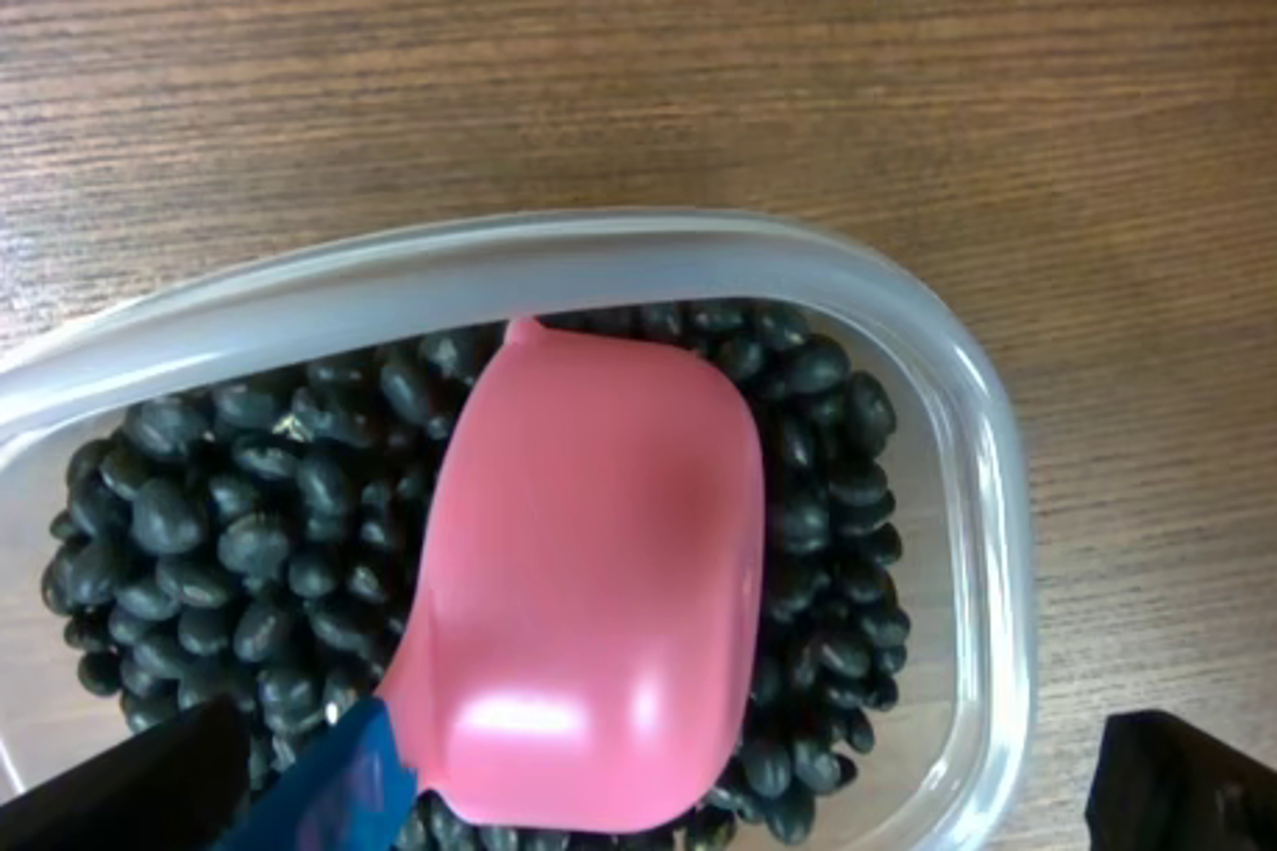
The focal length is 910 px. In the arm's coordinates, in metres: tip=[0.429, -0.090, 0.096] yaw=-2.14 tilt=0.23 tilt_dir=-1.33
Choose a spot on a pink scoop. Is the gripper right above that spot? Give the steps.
Pink scoop: pixel (568, 682)
Where the gripper would land: (657, 644)
Error right in the image ≈ -0.011 m
Error up in the image ≈ -0.005 m
Image right, in the arm's axes = (cos(yaw), sin(yaw)) = (cos(-2.14), sin(-2.14)) = (-0.539, -0.842)
Image up, in the arm's axes = (-sin(yaw), cos(yaw)) = (0.842, -0.539)
Move = error right × image right + error up × image up = -0.011 × (-0.539, -0.842) + (-0.005) × (0.842, -0.539) = (0.002, 0.012) m
New position = tip + move = (0.429, -0.090) + (0.002, 0.012) = (0.431, -0.078) m
Length of the move = √(0.002² + 0.012²) = 0.012 m
Lined up (within 0.02 m)? 0.012 < 0.02, so yes
